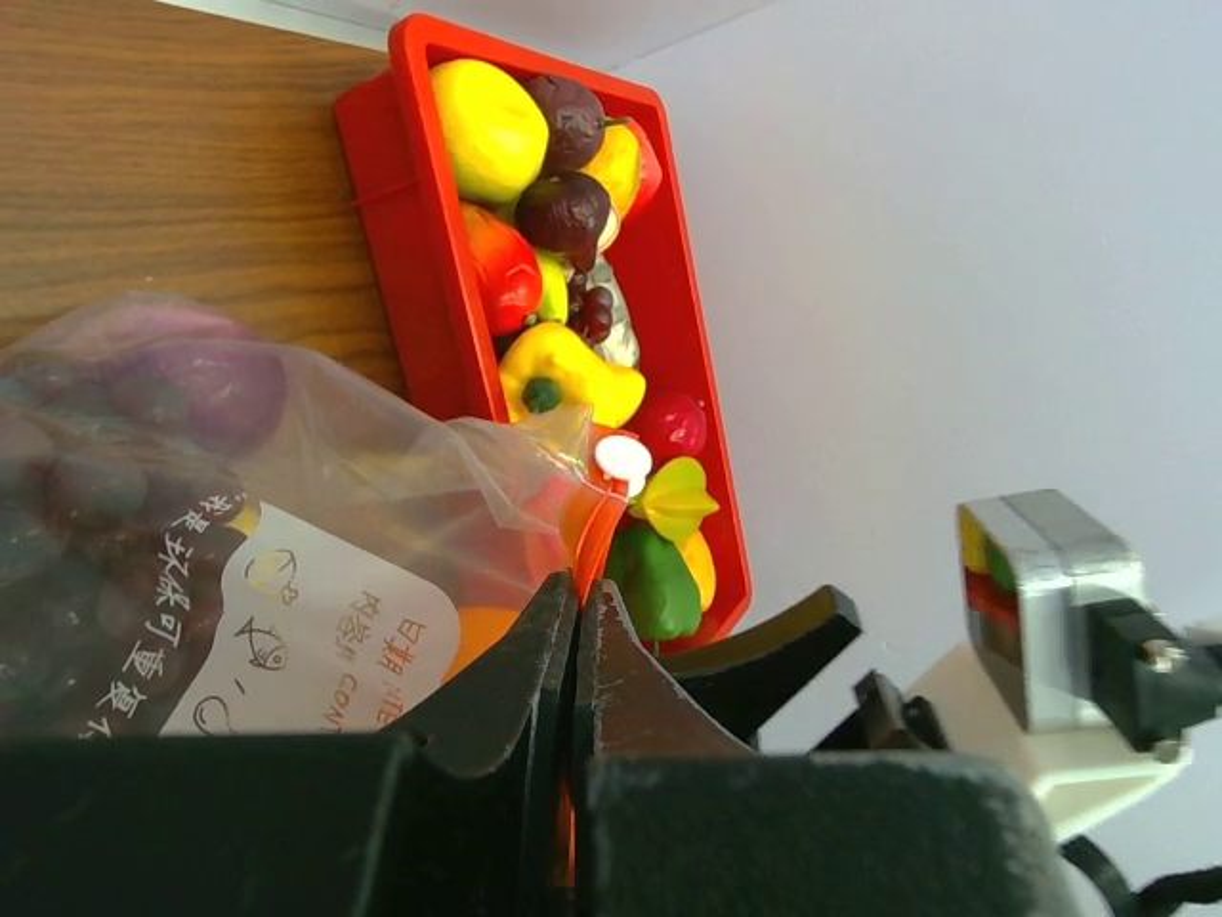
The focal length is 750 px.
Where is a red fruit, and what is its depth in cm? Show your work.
Position in the image: (506, 266)
Edges: (495, 217), (520, 329)
Size in the image = √((520 - 495)² + (329 - 217)²) = 115 px
Real size ≈ 6.3 cm
Distance from the camera = focal length × real size / size in the image = 750 × 6.3 / 115 = 41.1 cm
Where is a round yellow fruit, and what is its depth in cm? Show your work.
Position in the image: (493, 125)
Edges: (480, 62), (511, 200)
Size in the image = √((511 - 480)² + (200 - 62)²) = 141 px
Real size ≈ 7.0 cm
Distance from the camera = focal length × real size / size in the image = 750 × 7.0 / 141 = 37.2 cm
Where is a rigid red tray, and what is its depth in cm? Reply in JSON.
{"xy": [388, 119], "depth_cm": 37.8}
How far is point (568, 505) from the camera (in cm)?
15.8
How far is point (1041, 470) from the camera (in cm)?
61.7
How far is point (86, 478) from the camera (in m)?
0.241
